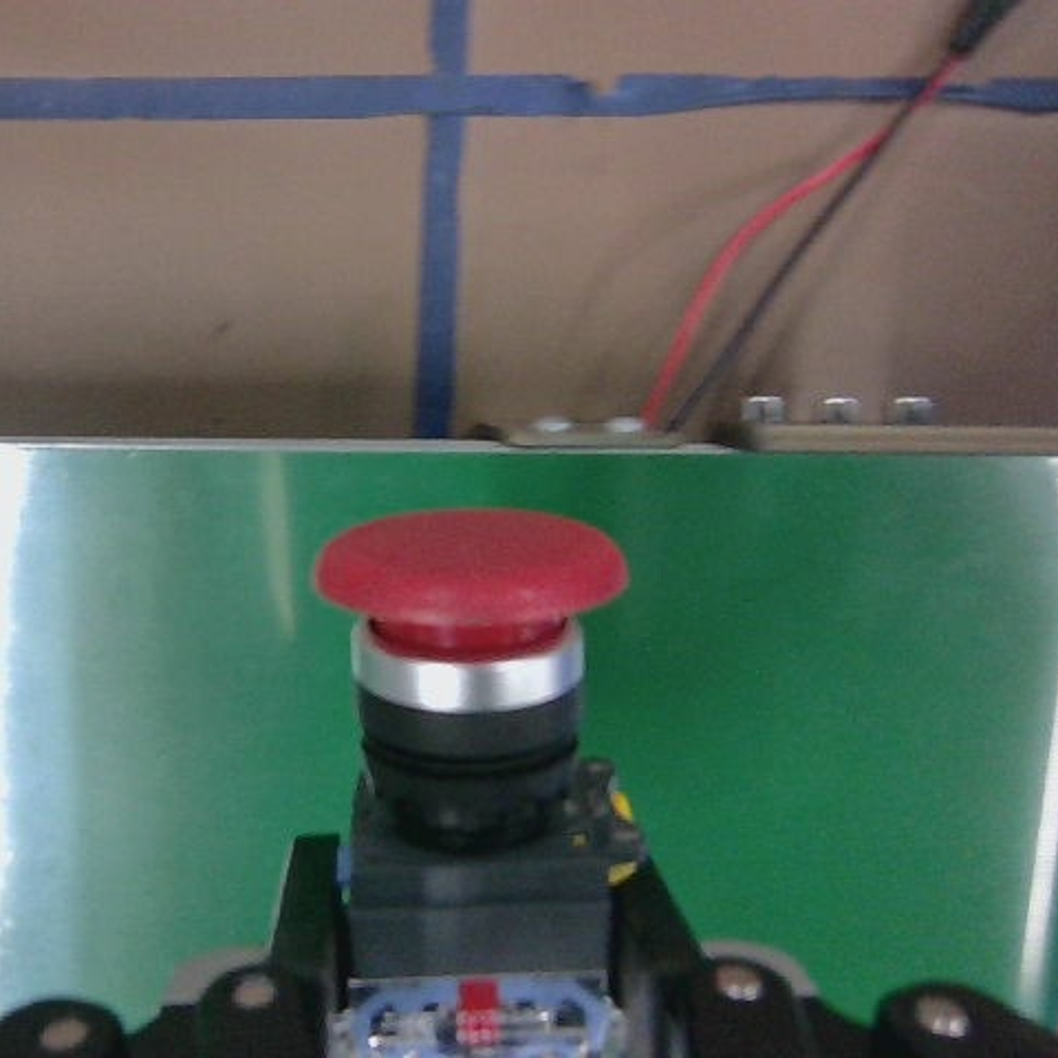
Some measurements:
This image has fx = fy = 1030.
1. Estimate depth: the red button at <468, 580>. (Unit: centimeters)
13.1 cm
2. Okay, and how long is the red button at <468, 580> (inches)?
1.6 in
